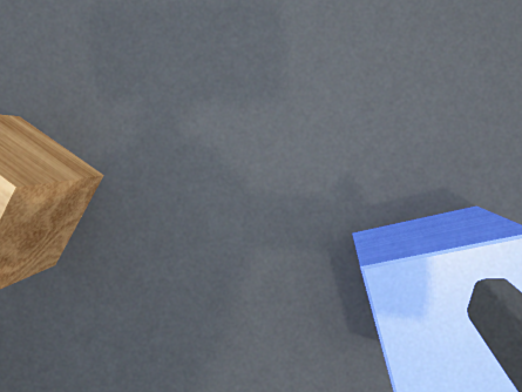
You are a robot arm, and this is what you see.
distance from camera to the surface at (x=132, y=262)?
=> 18.3 cm.
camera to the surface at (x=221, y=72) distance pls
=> 16.4 cm.
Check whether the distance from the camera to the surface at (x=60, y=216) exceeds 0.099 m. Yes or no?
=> Yes.
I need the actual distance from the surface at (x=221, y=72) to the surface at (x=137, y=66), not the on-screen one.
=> 3.9 cm.
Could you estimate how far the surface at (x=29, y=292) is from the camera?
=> 19.5 cm.
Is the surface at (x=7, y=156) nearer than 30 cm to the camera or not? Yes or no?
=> Yes.
